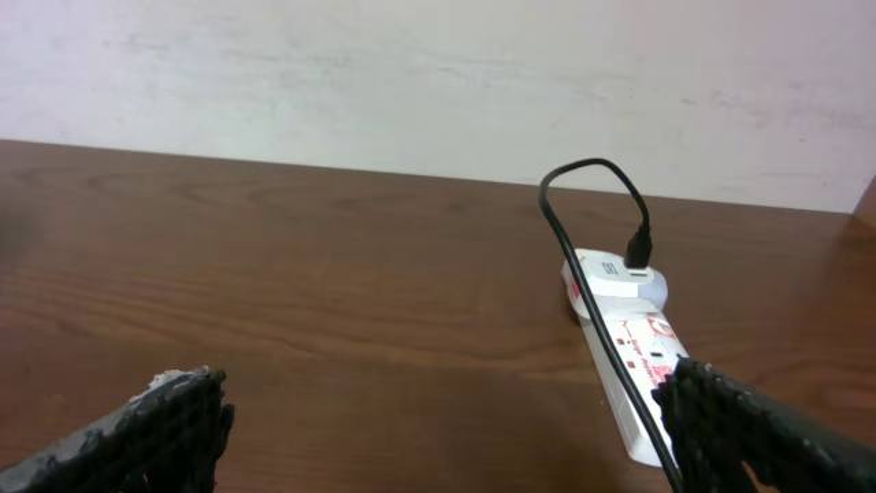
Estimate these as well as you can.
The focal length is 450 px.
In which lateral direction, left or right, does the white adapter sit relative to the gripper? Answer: right
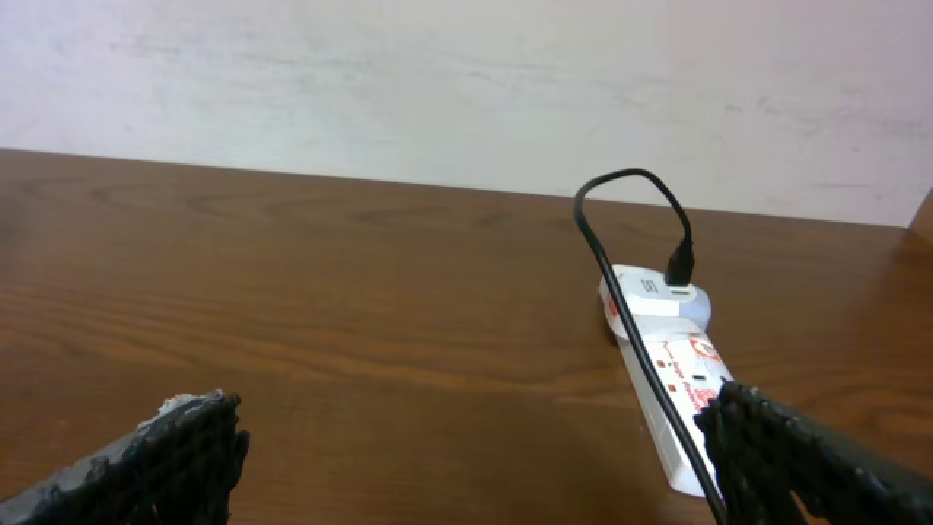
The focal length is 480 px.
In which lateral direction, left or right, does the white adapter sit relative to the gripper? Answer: right
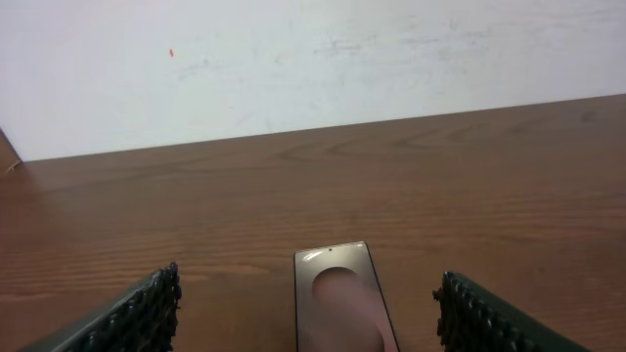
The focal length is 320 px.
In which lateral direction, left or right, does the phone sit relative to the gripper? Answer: right
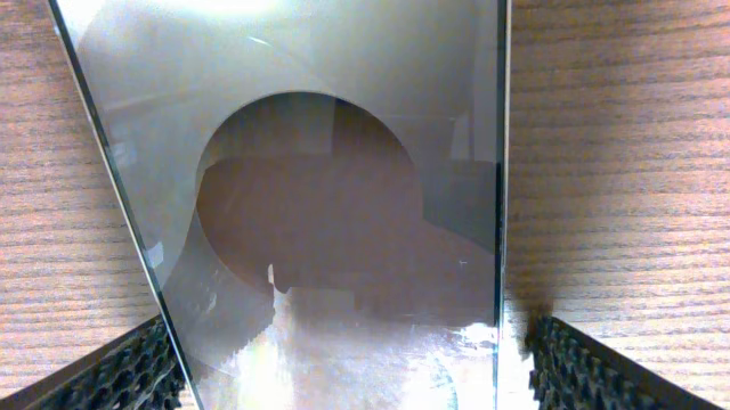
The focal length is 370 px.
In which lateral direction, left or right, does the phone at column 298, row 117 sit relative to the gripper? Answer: left
